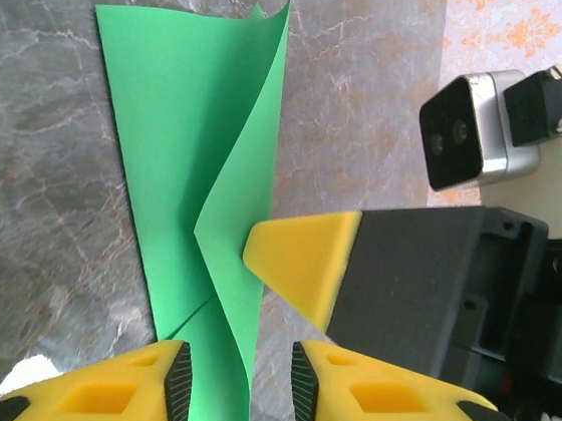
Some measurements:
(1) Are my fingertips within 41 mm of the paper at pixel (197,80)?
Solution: No.
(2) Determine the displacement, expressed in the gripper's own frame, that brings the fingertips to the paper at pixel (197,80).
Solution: Left: 15 mm; up: 55 mm; forward: 63 mm.
